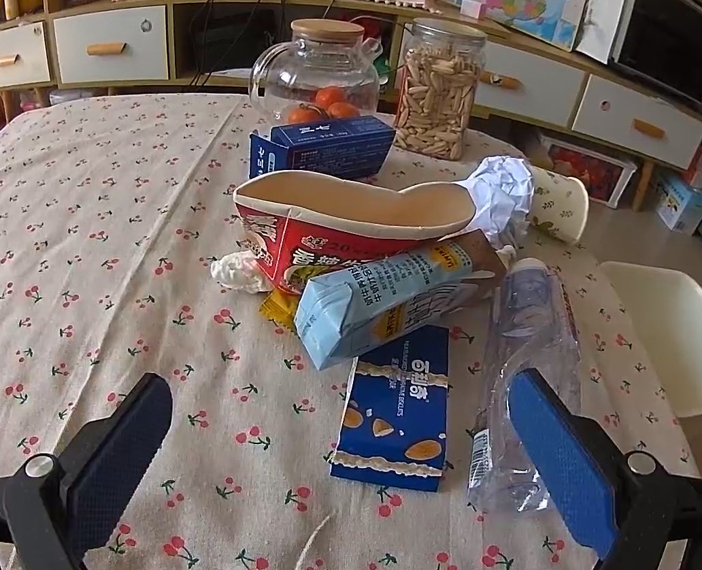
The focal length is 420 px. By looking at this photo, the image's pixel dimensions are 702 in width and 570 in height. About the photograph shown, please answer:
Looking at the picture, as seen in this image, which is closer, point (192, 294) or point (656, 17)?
point (192, 294)

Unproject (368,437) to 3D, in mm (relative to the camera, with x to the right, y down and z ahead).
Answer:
(9, 77, 204)

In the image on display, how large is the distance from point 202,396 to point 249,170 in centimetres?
22.4

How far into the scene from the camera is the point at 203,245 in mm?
316

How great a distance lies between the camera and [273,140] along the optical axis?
1.170ft

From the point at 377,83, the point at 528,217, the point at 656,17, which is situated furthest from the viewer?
the point at 656,17

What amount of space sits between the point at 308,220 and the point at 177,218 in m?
0.19

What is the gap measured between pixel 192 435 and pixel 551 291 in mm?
232

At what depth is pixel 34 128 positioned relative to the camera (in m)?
0.43

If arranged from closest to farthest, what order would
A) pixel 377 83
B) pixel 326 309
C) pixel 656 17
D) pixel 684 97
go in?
pixel 326 309
pixel 377 83
pixel 656 17
pixel 684 97

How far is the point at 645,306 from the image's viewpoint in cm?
50.2

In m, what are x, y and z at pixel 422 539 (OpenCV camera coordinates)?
(0.037, 0.130, 0.183)

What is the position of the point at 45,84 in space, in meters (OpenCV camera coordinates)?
(-0.891, -0.573, 0.877)

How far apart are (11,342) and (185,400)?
141mm

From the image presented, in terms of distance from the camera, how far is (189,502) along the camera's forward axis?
180 mm

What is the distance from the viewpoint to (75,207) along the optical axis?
327mm

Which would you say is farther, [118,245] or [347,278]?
[118,245]

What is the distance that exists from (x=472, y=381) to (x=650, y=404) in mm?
160

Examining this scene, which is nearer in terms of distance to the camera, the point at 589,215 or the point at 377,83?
the point at 377,83

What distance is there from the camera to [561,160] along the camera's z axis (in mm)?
1061

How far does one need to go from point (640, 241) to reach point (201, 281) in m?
1.21

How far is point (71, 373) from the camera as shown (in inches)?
8.46

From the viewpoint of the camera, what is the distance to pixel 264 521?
0.18m
